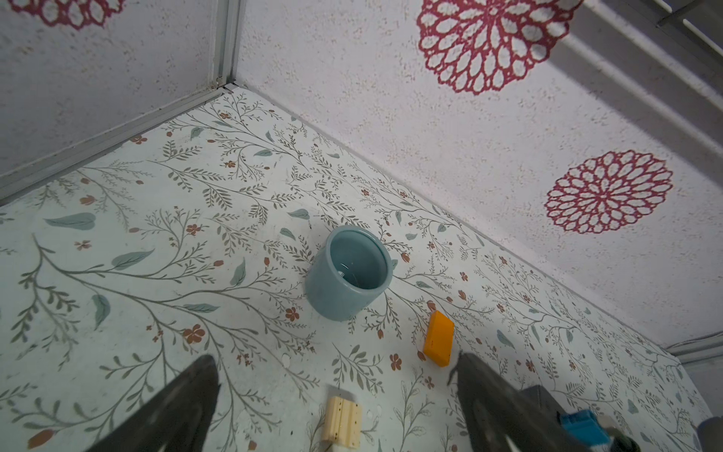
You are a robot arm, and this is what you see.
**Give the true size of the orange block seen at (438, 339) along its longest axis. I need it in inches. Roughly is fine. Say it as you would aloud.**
two inches

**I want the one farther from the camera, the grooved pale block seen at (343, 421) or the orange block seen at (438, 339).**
the orange block

